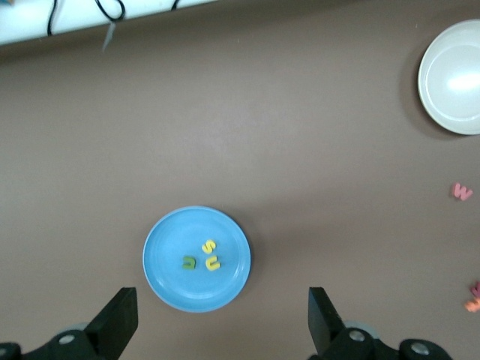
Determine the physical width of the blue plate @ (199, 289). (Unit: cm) Close to 19.7 centimeters.
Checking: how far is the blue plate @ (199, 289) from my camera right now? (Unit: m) It's roughly 0.555 meters from the lens.
